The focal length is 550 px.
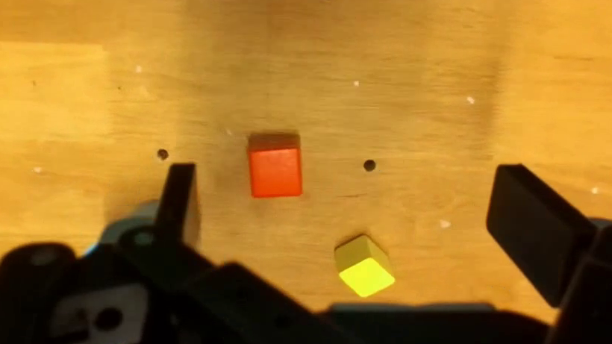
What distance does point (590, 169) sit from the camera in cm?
43.1

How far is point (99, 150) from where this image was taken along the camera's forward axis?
417 mm

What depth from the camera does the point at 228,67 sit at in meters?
0.400

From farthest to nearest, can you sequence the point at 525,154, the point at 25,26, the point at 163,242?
the point at 525,154 > the point at 25,26 > the point at 163,242

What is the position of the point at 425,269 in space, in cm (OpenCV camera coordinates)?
(9.3, 7.7, 45.2)

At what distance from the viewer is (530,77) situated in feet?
1.341

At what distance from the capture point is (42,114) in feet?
1.335

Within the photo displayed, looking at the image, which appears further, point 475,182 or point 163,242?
point 475,182

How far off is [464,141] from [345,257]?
12.4 centimetres

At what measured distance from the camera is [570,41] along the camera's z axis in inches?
15.83

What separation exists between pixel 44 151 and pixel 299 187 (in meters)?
0.205

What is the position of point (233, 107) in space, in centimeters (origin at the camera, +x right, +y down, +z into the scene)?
(-5.5, -4.9, 40.9)

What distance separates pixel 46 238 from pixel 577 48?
1.416 ft

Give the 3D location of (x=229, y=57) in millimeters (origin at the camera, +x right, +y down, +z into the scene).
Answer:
(-57, -85, 397)

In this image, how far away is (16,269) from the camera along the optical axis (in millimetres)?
98

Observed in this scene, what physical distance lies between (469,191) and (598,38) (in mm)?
138

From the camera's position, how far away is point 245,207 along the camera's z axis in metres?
0.434

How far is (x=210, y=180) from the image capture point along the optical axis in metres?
0.427

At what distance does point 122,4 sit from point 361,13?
0.173 m

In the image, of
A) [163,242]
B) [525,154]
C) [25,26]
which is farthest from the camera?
[525,154]

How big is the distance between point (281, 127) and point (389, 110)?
8.1cm

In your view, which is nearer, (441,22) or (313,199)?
(441,22)

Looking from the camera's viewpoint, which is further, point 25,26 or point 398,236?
point 398,236
